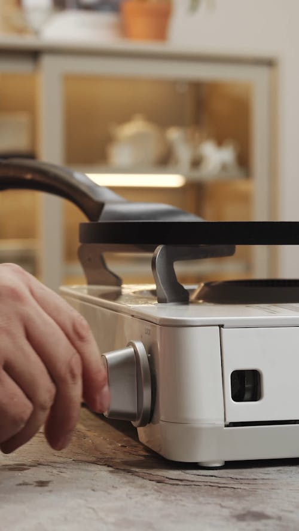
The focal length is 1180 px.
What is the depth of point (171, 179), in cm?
319.5
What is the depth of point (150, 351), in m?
0.829
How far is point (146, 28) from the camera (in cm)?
312.7
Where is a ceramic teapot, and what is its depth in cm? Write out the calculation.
Pixel: (137, 144)
Opposite edges: (107, 150), (165, 138)
Size in the image = sqrt((165 - 107)^2 + (150 - 138)^2) = 59 px
Physical size: about 15.9 cm
Distance = focal length * physical size / size in the image = 1180 * 15.9 / 59 = 318.0 cm
